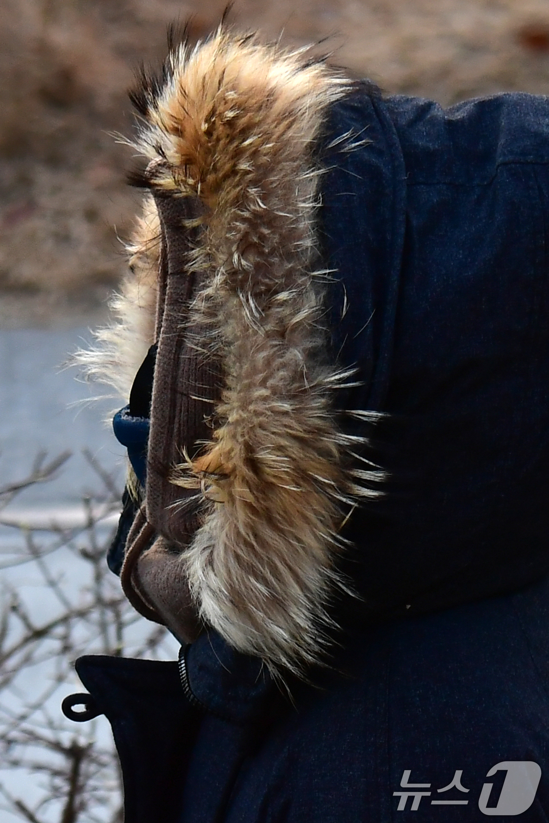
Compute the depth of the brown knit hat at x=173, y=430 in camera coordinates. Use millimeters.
Approx. 734 millimeters

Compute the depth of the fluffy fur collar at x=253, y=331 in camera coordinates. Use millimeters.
Approx. 681 millimeters

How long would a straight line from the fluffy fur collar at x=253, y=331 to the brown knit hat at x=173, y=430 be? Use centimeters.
Approx. 9.2 centimeters

